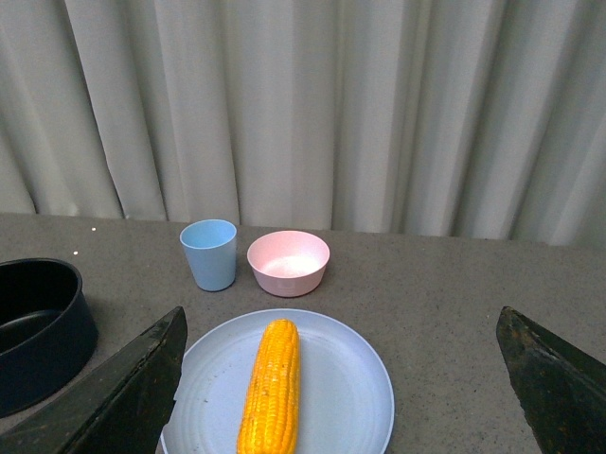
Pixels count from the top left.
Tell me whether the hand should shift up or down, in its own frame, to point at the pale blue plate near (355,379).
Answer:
down
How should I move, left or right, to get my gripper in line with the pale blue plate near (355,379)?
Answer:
right
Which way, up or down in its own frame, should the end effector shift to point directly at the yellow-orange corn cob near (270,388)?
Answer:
down
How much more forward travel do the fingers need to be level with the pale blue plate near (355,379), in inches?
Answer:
7.7 in
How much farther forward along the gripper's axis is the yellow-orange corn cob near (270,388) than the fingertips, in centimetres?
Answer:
15.1 cm
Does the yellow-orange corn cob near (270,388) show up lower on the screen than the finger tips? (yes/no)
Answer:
yes
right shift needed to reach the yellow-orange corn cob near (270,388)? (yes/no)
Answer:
no
